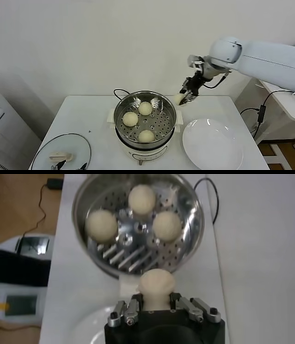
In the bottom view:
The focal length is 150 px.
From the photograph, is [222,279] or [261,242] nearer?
[222,279]

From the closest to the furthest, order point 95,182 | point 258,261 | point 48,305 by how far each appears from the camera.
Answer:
point 95,182, point 48,305, point 258,261

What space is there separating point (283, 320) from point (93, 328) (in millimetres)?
672

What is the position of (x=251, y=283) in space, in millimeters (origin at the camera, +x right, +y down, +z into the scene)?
(395, 84, 580)

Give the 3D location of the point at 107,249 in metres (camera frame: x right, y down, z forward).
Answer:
(-0.105, -0.031, 0.383)

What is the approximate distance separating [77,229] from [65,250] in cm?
24.2

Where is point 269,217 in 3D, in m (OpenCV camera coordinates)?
(0.544, -0.201, 0.678)

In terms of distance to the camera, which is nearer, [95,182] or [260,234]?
[95,182]

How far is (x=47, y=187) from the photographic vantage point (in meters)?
1.38

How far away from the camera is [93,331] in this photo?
0.45 metres

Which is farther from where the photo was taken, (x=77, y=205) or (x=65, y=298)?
(x=65, y=298)

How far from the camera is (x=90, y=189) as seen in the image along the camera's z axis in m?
0.36

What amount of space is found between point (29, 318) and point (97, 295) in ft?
2.26

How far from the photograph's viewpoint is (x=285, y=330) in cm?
54.6

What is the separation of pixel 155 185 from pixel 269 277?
56.5cm

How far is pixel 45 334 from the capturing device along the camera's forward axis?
437mm

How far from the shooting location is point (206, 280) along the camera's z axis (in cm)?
56.0

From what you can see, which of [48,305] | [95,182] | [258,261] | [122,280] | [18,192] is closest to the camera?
[122,280]

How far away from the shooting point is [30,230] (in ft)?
4.11

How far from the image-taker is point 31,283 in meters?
0.87

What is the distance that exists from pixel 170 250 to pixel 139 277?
0.12m

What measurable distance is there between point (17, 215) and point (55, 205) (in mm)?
310

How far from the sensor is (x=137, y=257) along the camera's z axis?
0.39 metres
